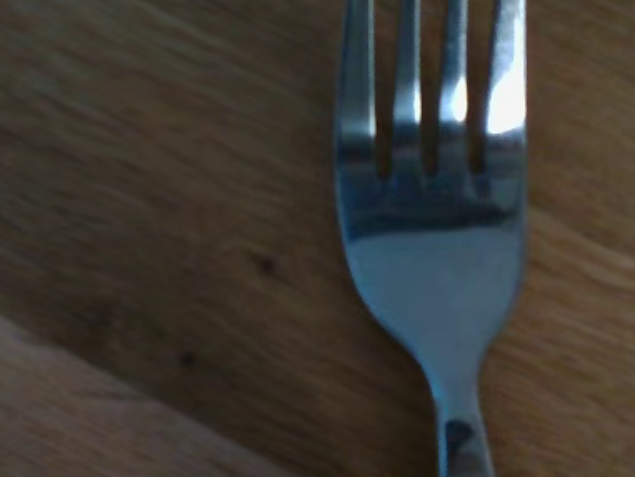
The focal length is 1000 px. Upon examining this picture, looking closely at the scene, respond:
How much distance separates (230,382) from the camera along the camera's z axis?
0.15 metres

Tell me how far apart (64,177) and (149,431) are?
39 millimetres

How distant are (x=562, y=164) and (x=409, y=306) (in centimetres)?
3.2

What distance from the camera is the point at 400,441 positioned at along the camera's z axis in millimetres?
148

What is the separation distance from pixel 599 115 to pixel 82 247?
7.8cm

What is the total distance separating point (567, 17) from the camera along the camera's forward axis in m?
0.15

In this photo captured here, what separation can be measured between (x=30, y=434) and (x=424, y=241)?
63 mm

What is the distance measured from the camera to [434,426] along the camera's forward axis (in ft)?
0.49

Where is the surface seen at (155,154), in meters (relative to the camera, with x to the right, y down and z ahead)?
(-0.024, -0.012, 0.145)

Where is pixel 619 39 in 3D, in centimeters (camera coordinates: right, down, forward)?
(4.4, -2.9, 15.0)

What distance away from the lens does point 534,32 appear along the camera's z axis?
14.9 cm

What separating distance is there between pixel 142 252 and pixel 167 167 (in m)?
0.01

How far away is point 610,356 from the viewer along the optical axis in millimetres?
150

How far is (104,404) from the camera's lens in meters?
0.14

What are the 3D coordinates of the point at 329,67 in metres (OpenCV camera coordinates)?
(0.002, -0.025, 0.147)

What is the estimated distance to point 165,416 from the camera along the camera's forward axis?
14.5 cm

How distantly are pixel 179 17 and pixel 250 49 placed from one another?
0.038 ft

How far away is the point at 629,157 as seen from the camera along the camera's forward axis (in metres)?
0.15
